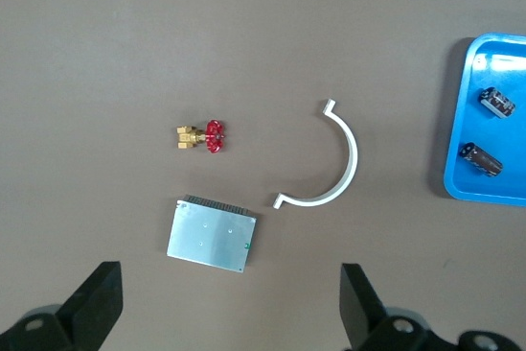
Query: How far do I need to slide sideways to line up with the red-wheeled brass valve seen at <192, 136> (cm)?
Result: left 9
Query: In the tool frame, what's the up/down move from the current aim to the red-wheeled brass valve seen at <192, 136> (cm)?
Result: up 3
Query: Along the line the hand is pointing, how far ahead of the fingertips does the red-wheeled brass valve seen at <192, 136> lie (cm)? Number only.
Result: 43
